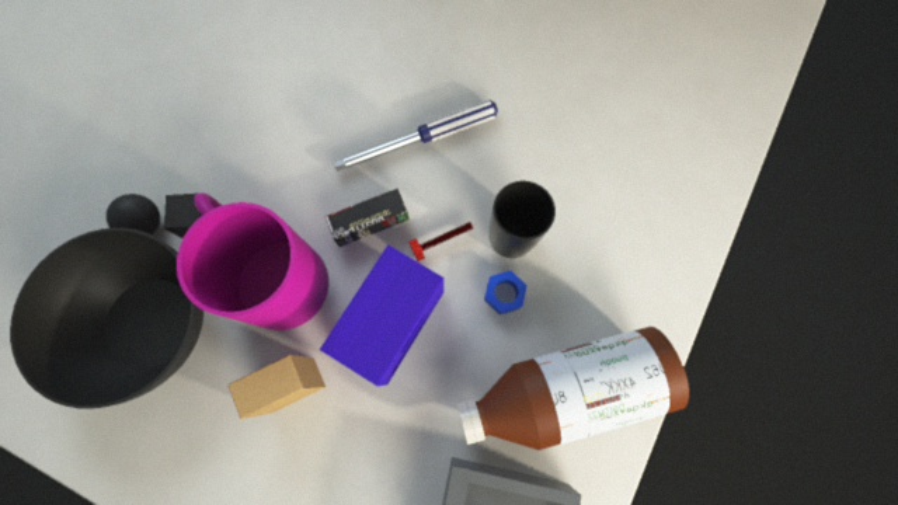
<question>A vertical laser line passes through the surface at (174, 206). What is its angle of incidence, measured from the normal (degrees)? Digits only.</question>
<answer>0</answer>
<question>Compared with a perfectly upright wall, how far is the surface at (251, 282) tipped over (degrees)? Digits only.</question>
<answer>90</answer>
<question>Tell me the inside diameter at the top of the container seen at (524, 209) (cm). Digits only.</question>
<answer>4.4</answer>
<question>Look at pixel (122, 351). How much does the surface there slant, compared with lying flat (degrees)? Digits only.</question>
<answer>1</answer>
